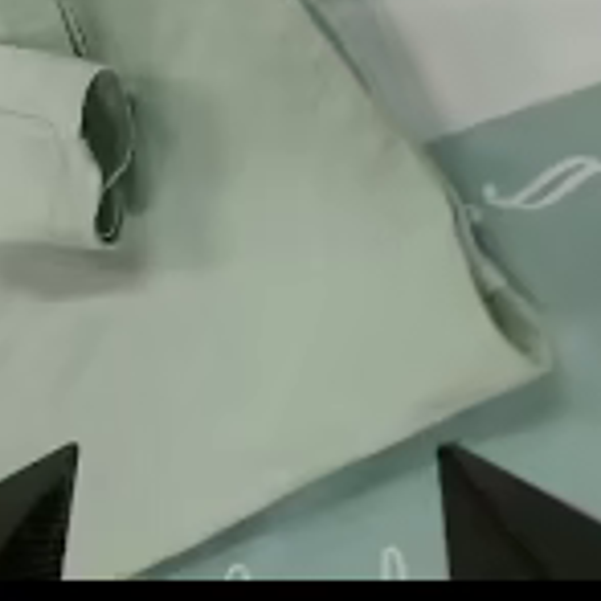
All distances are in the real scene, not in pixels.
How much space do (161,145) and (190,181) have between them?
0.016m

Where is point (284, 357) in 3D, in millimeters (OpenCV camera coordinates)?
(-5, 18, 301)

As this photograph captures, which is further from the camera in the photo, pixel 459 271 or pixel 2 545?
pixel 459 271

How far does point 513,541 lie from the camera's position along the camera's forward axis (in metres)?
0.159

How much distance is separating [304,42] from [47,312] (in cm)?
16.2

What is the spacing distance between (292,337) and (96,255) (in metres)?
0.090

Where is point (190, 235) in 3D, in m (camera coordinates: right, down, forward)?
(-0.037, -0.022, 0.312)

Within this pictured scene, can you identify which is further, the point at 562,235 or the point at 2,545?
the point at 562,235

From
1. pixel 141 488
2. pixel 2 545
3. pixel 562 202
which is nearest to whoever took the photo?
pixel 2 545

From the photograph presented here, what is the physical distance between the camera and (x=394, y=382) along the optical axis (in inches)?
11.00

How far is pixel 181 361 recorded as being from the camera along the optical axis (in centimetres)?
32.9

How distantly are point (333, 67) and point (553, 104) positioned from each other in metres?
0.064

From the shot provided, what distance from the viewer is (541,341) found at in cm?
25.0

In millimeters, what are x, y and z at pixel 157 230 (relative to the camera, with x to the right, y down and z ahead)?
(-49, -24, 319)

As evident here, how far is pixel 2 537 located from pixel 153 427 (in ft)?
0.647

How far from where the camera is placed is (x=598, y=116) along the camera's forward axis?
0.227m

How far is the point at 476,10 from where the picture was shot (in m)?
0.236

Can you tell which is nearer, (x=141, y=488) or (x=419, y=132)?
(x=419, y=132)

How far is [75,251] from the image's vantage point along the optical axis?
0.347m

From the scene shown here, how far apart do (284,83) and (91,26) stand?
0.257ft

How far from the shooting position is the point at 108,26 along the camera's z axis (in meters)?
0.305

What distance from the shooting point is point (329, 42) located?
262 millimetres

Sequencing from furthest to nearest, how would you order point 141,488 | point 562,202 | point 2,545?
1. point 141,488
2. point 562,202
3. point 2,545
